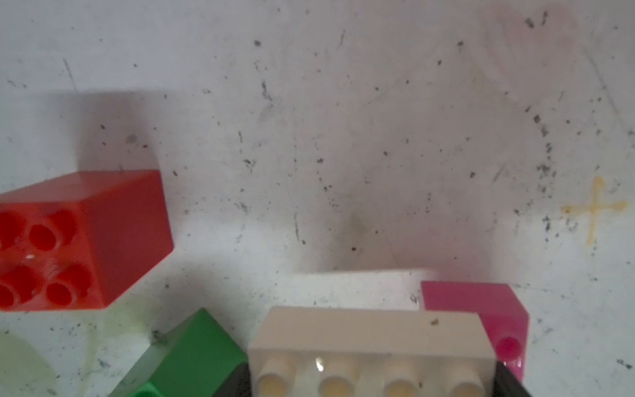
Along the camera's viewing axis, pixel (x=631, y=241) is 12 cm out.
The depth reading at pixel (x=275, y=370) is 9 cm.
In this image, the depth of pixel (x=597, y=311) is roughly 13 cm.
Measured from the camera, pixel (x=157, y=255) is 14 cm away.
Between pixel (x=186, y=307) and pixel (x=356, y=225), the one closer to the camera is pixel (x=356, y=225).
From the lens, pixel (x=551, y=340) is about 14 cm away.
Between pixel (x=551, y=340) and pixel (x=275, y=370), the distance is 13 cm.
